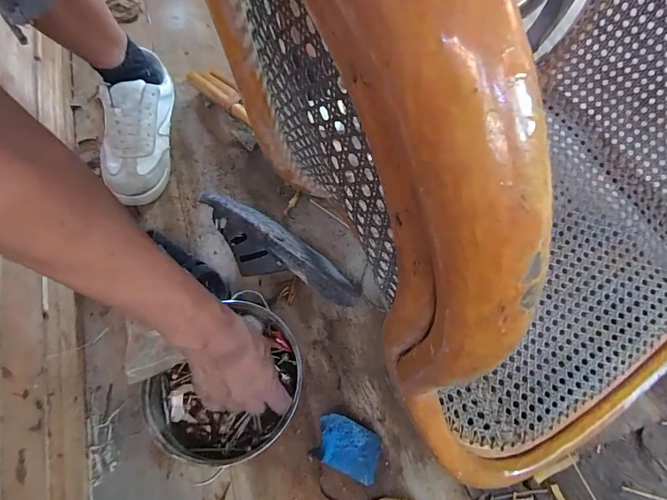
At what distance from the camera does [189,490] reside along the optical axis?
39.3 centimetres

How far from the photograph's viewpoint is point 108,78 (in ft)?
1.792

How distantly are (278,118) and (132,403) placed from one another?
37.3 centimetres

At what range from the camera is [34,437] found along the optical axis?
318mm

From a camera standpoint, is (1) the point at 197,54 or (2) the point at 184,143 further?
(1) the point at 197,54

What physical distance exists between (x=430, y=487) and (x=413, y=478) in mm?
21

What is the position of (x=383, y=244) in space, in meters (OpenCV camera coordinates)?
(0.033, -0.004, 0.236)

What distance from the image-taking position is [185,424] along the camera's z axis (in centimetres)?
41.6

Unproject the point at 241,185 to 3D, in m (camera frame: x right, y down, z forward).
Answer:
(-0.148, -0.103, 0.588)

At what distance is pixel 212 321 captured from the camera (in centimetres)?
32.0

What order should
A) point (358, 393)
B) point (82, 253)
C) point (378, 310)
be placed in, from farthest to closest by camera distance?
1. point (378, 310)
2. point (358, 393)
3. point (82, 253)

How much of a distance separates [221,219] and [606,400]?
0.512 meters

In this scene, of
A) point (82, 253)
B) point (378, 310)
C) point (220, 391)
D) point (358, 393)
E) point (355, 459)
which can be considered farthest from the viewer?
point (378, 310)

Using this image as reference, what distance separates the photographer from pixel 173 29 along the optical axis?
77.9 cm

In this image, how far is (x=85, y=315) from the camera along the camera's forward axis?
0.475m

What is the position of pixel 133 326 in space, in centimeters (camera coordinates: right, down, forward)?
(-20.0, 7.7, 36.4)

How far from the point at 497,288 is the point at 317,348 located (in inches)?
15.96

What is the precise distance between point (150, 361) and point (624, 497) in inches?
22.32

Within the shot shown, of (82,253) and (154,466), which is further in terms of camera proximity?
(154,466)

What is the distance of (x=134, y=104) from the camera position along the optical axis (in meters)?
0.540

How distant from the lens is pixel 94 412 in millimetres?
427

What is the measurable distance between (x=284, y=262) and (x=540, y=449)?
0.352 m
